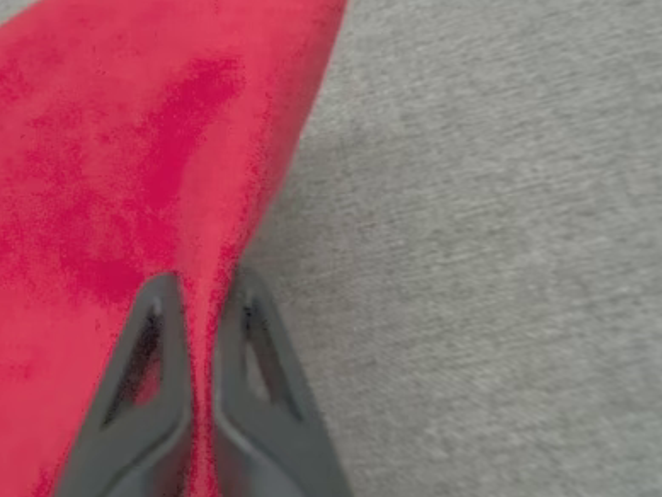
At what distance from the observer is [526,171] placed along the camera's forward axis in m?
0.147

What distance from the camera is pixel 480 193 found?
0.480 ft

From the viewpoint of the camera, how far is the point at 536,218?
141mm

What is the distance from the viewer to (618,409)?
12.3cm

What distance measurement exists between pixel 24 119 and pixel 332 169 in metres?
0.058

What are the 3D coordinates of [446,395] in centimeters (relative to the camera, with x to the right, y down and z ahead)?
(1.6, 2.1, 12.8)

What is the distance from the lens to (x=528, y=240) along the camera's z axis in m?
0.139

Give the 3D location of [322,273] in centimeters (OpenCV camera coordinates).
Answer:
(-0.2, 0.4, 14.3)

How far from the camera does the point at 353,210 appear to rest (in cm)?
14.9

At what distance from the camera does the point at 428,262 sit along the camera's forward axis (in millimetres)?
140

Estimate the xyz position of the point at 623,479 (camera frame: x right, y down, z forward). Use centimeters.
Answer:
(3.7, 2.9, 11.8)

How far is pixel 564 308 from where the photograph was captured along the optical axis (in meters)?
0.132

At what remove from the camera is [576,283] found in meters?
0.134
